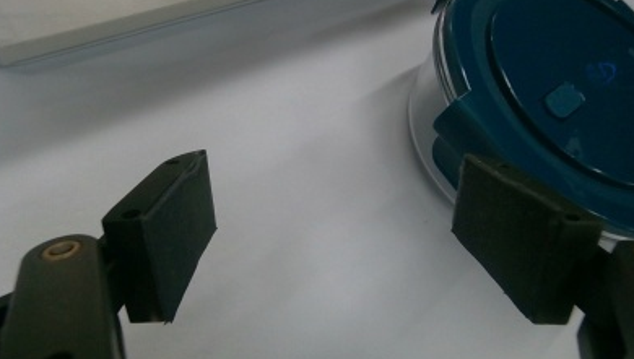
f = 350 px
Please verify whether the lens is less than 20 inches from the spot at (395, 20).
yep
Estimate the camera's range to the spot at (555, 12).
around 6.9 inches
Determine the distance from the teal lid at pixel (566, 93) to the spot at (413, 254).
around 3.8 inches
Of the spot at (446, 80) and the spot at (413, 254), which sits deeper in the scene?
the spot at (413, 254)
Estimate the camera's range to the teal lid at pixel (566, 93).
around 5.9 inches
